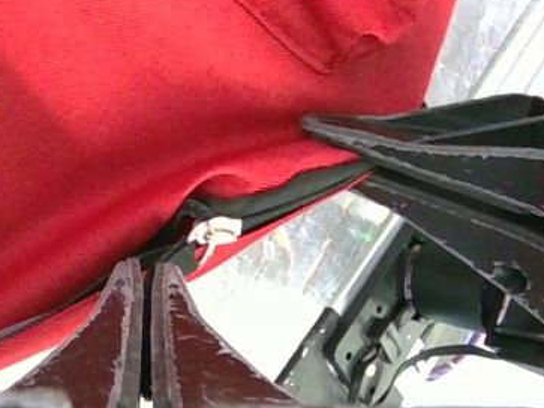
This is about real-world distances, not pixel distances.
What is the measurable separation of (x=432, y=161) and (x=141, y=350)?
4.83 inches

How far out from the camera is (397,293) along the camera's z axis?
0.47 meters

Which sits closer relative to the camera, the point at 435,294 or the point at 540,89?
the point at 435,294

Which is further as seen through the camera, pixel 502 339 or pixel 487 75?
pixel 487 75

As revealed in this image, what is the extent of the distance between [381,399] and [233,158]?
0.31 m

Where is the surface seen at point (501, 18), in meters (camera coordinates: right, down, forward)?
(0.178, -0.148, 0.551)

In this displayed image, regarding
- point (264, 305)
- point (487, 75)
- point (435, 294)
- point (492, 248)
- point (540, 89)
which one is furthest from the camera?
point (540, 89)

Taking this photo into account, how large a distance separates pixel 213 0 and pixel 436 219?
0.337 ft

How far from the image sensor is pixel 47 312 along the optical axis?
0.18m

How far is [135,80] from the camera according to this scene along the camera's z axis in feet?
0.68

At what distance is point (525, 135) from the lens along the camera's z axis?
0.705 feet

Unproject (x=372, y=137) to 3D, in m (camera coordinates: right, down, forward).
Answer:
(0.030, -0.021, 0.213)

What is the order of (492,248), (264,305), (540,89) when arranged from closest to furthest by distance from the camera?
(492,248)
(264,305)
(540,89)

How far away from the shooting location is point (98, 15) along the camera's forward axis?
199 mm

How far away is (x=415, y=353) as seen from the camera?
495 millimetres

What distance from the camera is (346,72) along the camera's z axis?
24.8 cm

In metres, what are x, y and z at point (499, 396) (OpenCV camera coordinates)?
(0.192, 0.167, 0.604)

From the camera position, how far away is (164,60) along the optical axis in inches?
8.35

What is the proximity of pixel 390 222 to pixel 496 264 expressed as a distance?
0.28 meters

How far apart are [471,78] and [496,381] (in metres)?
0.26

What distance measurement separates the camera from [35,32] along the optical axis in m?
0.19

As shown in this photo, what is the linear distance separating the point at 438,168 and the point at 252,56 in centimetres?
7.6

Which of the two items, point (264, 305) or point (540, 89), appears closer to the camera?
point (264, 305)
